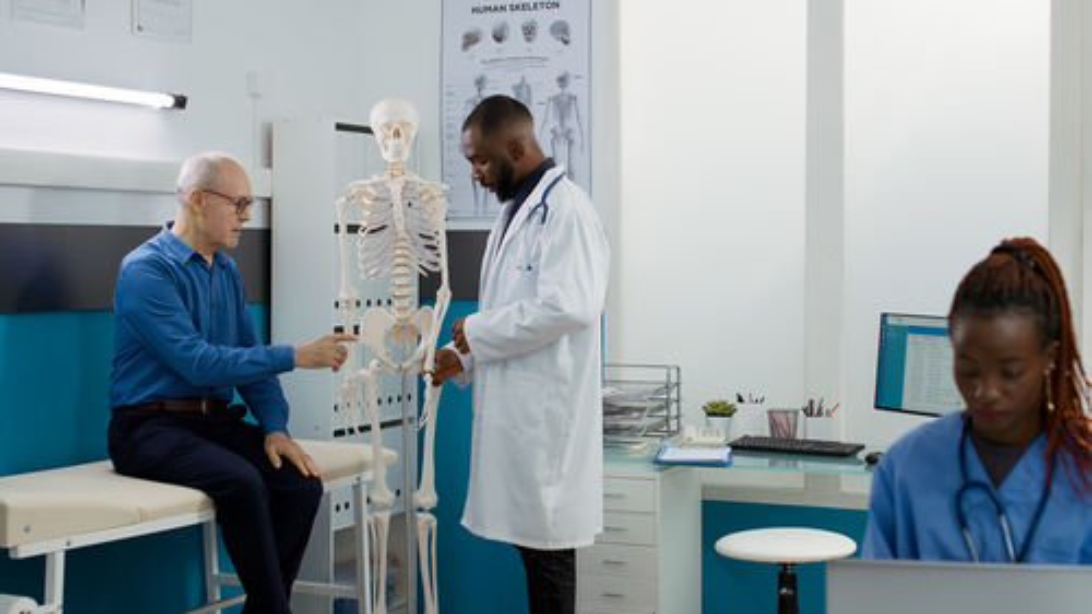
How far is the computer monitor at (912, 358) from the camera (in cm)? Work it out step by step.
Edge pixels: (917, 314), (917, 415)
True span ≈ 27.9 cm
Span in pixels = 415 - 314 = 101 px
Focal length ≈ 1150 px
Distance from the camera = focal length * true span / span in pixels = 1150 * 27.9 / 101 = 317.7 cm
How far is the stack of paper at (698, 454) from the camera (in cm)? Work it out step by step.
Edge pixels: (654, 455), (732, 457)
True span ≈ 21.8 cm
Span in pixels = sqrt((732 - 654)^2 + (457 - 455)^2) = 78 px
Distance from the camera = focal length * true span / span in pixels = 1150 * 21.8 / 78 = 321.4 cm
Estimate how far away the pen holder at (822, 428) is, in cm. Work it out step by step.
Edge pixels: (803, 428), (835, 428)
True span ≈ 9.7 cm
Span in pixels = 835 - 803 = 32 px
Distance from the camera = focal length * true span / span in pixels = 1150 * 9.7 / 32 = 348.6 cm
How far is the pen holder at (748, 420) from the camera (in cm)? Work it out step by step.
Edge pixels: (751, 402), (751, 435)
True span ≈ 10.0 cm
Span in pixels = 435 - 402 = 33 px
Distance from the camera = focal length * true span / span in pixels = 1150 * 10.0 / 33 = 348.5 cm
